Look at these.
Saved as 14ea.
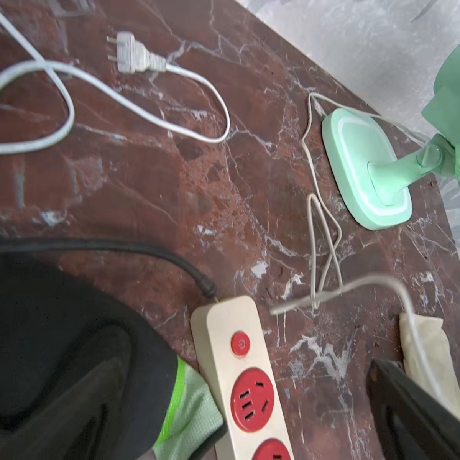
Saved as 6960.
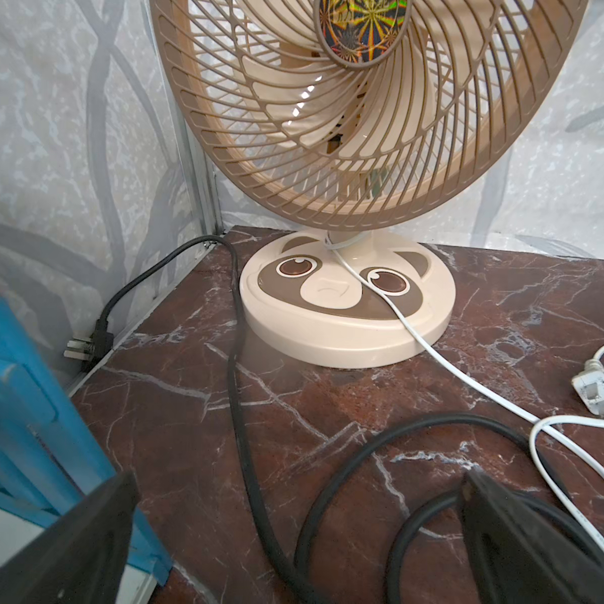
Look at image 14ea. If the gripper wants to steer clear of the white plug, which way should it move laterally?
right
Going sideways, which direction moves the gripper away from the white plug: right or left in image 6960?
left
